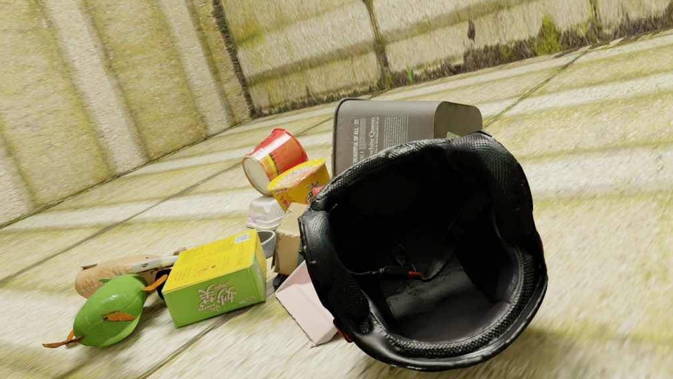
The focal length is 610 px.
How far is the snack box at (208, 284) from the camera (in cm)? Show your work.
Endpoints: (162, 294), (266, 260)
Physical span ≈ 19.1 cm
Apparent span = √((266 - 162)² + (294 - 260)²) = 109 px
Distance = focal length × physical span / apparent span = 610 × 19.1 / 109 = 106.9 cm
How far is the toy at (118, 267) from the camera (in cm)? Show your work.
Endpoints: (74, 287), (159, 269)
Physical span ≈ 17.3 cm
Apparent span = √((159 - 74)² + (287 - 269)²) = 87 px
Distance = focal length × physical span / apparent span = 610 × 17.3 / 87 = 121.3 cm
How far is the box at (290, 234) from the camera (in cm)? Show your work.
Endpoints: (293, 202), (286, 275)
Physical span ≈ 12.9 cm
Apparent span = √((293 - 286)² + (275 - 202)²) = 73 px
Distance = focal length × physical span / apparent span = 610 × 12.9 / 73 = 107.8 cm
